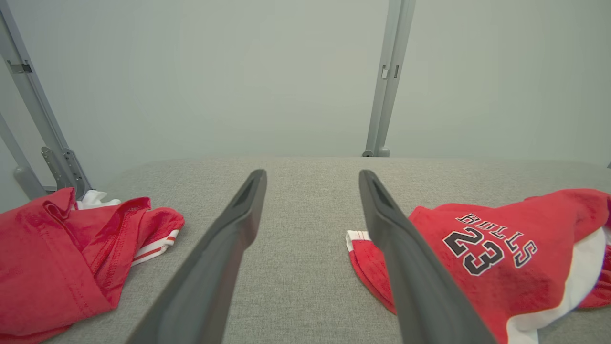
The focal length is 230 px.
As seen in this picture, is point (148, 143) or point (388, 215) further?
point (148, 143)

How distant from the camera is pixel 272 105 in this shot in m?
0.681

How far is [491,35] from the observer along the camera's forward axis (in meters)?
0.612

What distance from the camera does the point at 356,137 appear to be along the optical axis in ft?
2.432

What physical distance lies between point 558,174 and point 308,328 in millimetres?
541

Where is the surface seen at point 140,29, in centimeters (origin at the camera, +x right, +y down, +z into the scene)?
(-41.8, -34.5, 57.0)

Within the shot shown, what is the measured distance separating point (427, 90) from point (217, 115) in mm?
628

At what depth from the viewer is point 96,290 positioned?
0.183m

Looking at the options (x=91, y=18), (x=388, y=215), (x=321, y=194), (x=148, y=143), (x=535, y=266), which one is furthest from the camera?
(x=148, y=143)

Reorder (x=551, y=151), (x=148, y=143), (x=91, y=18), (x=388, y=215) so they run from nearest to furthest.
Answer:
(x=388, y=215) → (x=91, y=18) → (x=148, y=143) → (x=551, y=151)

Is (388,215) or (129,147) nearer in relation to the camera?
(388,215)

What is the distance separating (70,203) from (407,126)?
783mm

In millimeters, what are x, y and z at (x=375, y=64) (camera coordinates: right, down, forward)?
(193, -277, 636)

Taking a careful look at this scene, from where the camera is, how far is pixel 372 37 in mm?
603

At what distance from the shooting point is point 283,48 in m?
0.609

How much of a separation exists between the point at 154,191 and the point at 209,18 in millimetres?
464

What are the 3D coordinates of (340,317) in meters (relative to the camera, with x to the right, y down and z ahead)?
(0.029, 0.128, 0.195)

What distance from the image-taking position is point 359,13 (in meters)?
0.575

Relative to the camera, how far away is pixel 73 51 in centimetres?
58.3

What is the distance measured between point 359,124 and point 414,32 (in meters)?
0.281

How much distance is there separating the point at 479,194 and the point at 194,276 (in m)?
0.409

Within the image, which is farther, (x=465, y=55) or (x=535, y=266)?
(x=465, y=55)

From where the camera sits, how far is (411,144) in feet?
2.525
